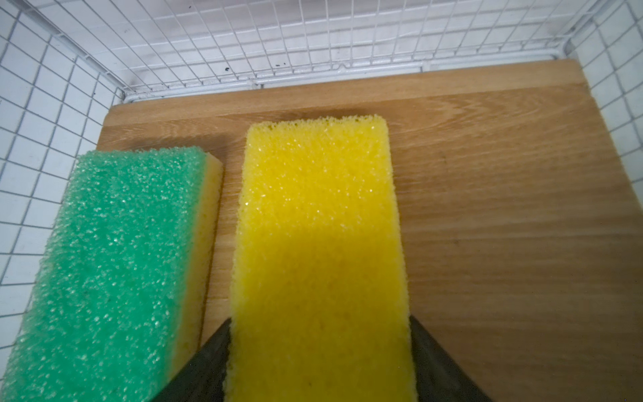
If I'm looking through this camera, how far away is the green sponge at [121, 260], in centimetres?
It's 9.9 cm away.
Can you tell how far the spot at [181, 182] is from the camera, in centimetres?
Its depth is about 10.6 cm.
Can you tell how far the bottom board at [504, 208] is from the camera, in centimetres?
10.8 cm or so.
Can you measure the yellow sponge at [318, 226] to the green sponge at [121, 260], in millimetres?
Approximately 88 mm.
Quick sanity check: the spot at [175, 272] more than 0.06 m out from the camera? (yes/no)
Yes.
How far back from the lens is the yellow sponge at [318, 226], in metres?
0.092 m from the camera.
